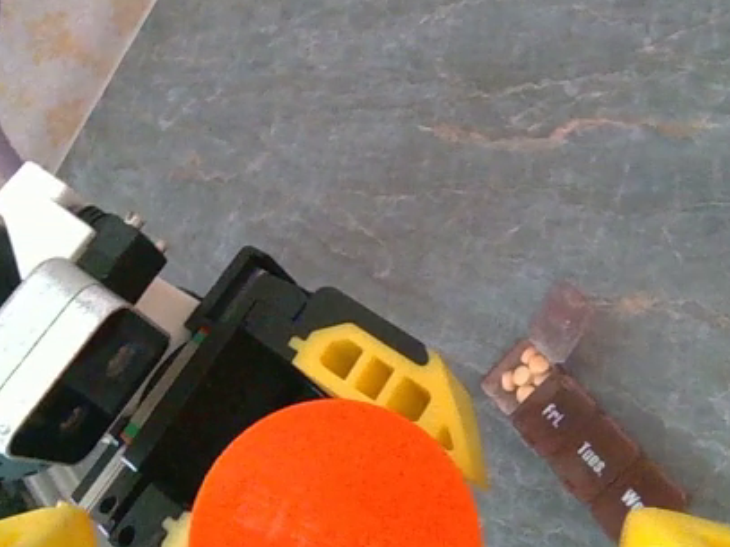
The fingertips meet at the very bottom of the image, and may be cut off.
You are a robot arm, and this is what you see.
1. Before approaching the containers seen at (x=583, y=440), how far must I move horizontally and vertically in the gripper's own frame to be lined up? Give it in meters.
0.113 m right, 0.152 m down.
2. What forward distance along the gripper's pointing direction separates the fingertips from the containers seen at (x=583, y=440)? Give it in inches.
Roughly 8.2 in.
